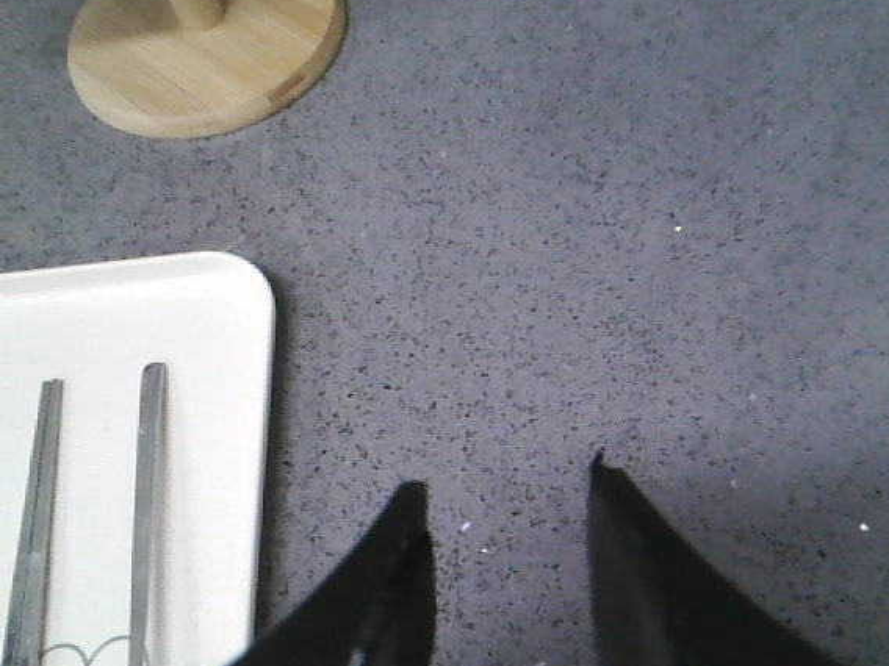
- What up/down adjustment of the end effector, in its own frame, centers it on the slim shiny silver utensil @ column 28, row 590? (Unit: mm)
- 124 mm down.
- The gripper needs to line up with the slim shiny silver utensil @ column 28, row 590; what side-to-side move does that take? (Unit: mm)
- 178 mm to the left.
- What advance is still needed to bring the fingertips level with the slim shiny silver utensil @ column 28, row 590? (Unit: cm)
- ~13.6 cm.
